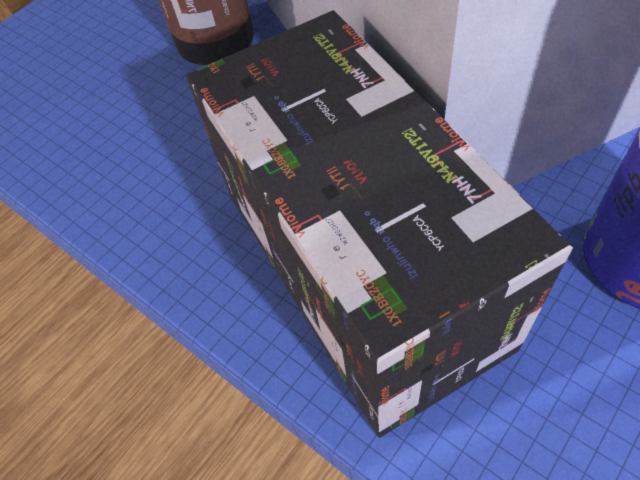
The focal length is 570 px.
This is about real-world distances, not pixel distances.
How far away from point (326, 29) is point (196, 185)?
10.4 cm

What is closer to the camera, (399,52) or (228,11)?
(399,52)

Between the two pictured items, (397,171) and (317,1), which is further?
(317,1)

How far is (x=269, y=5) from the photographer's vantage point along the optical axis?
0.349 meters

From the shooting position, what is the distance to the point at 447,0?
165mm

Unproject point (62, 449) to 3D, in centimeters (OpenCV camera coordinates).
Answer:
(-49.8, 40.5, 110.6)

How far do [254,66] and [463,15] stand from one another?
0.077m

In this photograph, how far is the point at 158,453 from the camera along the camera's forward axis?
42.70 inches

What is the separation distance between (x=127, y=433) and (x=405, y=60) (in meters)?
1.084

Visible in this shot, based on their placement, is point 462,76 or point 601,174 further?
point 601,174

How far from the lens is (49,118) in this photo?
12.35 inches

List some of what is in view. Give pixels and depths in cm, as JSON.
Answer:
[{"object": "box", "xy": [376, 216], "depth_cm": 16.6}]

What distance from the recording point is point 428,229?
0.162 meters

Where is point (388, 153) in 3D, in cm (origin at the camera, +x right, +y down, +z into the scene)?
(2.1, -2.7, 17.8)

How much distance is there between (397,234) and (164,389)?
3.572 feet

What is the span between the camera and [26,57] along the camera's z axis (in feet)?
1.131

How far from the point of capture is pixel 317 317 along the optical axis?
0.199 meters

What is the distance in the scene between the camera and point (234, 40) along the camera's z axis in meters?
0.318
